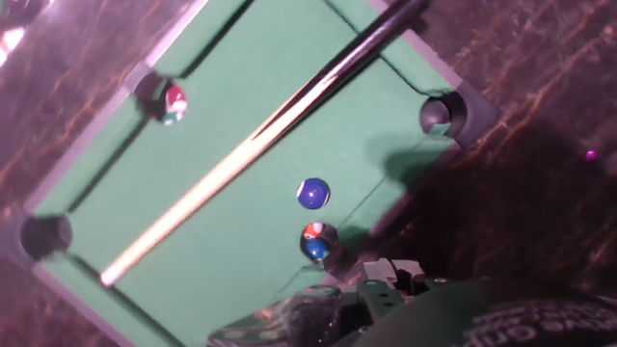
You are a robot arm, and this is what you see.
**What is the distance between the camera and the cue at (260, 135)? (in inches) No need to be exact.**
Around 13 in

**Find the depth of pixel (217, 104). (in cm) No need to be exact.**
Around 36 cm

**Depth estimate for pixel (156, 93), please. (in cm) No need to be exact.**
Around 36 cm

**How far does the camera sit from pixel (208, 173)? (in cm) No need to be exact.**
Around 36 cm

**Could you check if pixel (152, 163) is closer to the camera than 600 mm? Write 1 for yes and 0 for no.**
1

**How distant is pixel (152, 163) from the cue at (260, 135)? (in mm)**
Around 99 mm

